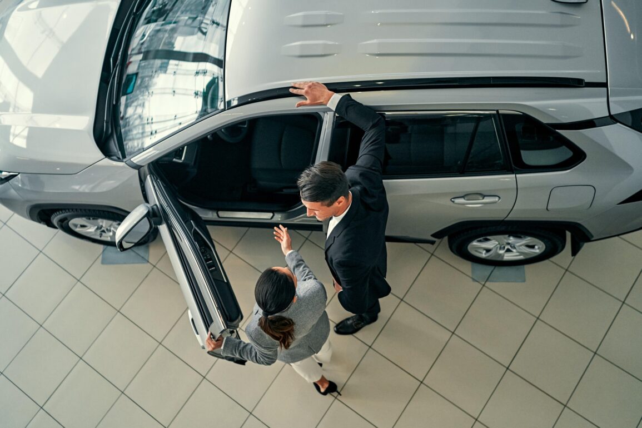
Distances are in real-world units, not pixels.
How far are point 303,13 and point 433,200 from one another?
119 centimetres

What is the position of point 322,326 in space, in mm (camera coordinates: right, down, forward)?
(9, 612, 2875)

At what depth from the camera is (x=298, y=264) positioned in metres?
2.70

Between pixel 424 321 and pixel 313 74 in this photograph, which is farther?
pixel 424 321

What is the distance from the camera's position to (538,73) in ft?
7.95

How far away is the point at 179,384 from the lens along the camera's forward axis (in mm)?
3645

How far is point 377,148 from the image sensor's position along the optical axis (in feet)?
8.51

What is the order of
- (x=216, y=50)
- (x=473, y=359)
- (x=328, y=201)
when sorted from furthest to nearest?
(x=473, y=359) → (x=216, y=50) → (x=328, y=201)

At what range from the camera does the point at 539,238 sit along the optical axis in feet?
10.5

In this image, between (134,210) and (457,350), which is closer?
(134,210)

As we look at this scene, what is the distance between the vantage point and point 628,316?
3.56 m

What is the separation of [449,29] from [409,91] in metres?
0.35

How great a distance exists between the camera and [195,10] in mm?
3061

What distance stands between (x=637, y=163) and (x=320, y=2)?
1762mm

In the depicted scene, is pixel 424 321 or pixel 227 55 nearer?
pixel 227 55

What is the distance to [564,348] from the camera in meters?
3.52

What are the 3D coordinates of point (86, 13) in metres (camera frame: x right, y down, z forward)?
(-1.49, -1.27, 3.34)

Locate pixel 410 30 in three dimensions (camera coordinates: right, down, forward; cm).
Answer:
(42, -87, 250)

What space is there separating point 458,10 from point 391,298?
200 centimetres

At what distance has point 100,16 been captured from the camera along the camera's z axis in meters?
3.32

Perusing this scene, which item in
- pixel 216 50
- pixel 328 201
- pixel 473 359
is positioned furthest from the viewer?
pixel 473 359

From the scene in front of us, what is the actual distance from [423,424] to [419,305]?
78 cm

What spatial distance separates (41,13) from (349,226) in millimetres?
2545
